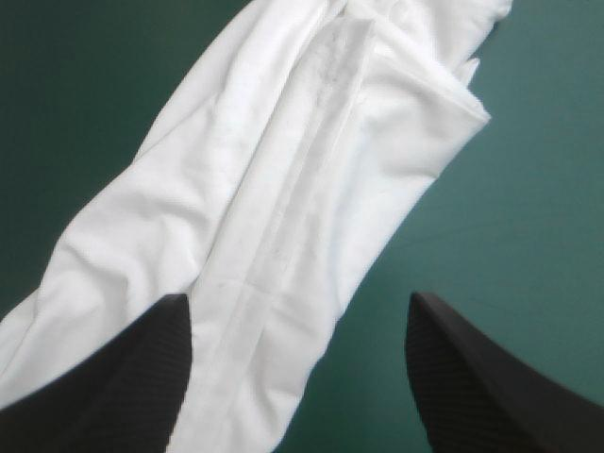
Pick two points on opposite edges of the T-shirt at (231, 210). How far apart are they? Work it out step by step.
Actual size ≈ 16.8 cm
Edges: (138, 150), (354, 290)
Size in pixels = √((354 − 138)² + (290 − 150)²) = 257 px
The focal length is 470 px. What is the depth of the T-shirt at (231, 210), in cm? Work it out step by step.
Distance = focal length × actual size ÷ size in pixels = 470 × 16.8 ÷ 257 = 30.7 cm
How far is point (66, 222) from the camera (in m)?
0.316
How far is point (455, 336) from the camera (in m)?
0.093
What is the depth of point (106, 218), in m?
0.298
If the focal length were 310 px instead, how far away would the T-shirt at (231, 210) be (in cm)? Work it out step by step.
Distance = focal length × actual size ÷ size in pixels = 310 × 16.8 ÷ 257 = 20.3 cm
